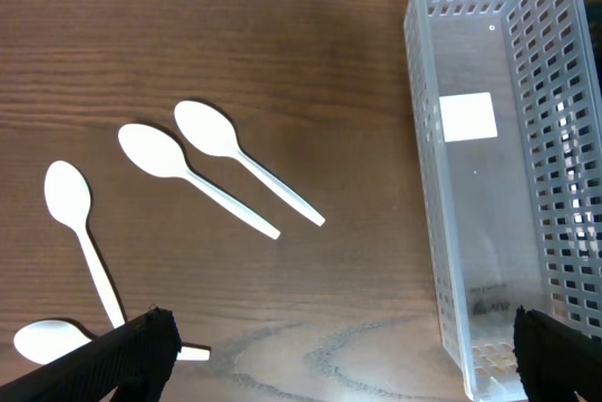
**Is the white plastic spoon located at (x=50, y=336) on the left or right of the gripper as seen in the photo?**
Left.

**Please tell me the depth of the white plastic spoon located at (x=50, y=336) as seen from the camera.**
Roughly 31.2 cm.

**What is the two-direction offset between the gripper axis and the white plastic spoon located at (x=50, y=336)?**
25.3 cm to the left / 17.1 cm down.

